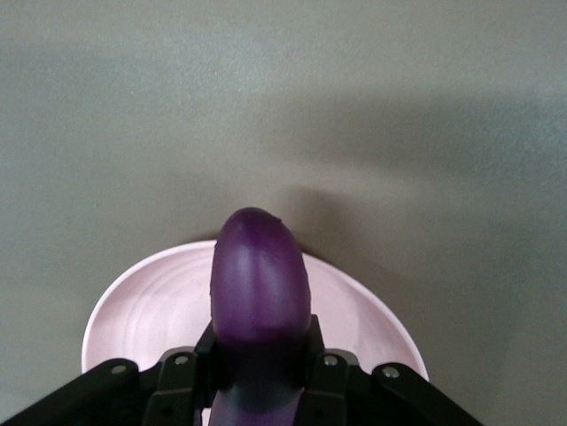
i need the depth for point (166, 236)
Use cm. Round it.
about 20 cm
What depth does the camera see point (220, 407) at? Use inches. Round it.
about 5 in
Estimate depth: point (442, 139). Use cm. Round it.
about 16 cm
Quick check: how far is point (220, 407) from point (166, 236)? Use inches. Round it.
about 4 in
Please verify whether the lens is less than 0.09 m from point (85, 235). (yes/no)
no
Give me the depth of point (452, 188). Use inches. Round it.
about 7 in
